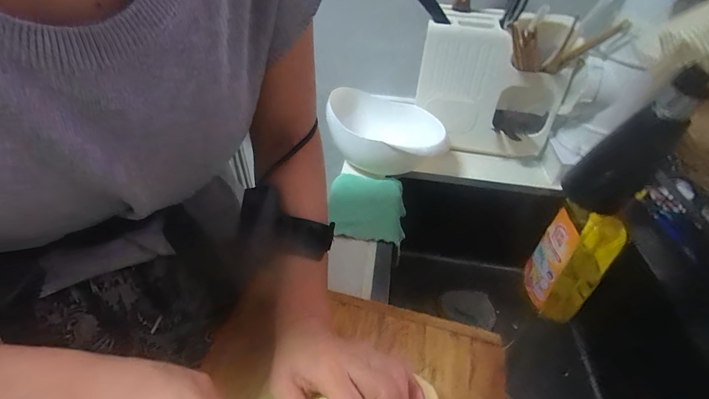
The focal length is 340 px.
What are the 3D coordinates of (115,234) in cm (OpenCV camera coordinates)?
(-20.3, 3.0, 29.2)

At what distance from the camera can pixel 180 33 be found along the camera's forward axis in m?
0.190

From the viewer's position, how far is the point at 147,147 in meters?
0.206

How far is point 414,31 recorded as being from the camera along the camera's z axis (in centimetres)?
61.0

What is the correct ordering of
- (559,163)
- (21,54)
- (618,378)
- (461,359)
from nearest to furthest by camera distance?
1. (21,54)
2. (461,359)
3. (618,378)
4. (559,163)

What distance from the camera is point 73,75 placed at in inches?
6.54

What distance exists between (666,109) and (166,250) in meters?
0.417

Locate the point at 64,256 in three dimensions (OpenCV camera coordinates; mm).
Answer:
(-226, 45, 267)

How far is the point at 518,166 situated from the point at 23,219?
2.232 feet

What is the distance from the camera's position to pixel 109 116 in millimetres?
184

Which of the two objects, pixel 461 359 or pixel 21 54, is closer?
pixel 21 54

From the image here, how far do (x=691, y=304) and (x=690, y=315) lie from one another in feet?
0.064

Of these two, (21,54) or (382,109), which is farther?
(382,109)

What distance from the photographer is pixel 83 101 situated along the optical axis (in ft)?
0.570

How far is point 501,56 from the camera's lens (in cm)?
56.9

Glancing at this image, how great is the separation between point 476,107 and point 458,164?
107mm

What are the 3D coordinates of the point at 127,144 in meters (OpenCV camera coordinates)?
(-0.130, -0.031, 0.197)

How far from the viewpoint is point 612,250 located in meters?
0.521

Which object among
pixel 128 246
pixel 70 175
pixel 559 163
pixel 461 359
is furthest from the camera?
pixel 559 163

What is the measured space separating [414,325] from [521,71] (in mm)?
457

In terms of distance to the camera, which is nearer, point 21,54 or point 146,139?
point 21,54

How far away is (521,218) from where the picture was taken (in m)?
0.659

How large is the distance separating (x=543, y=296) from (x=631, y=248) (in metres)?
0.153
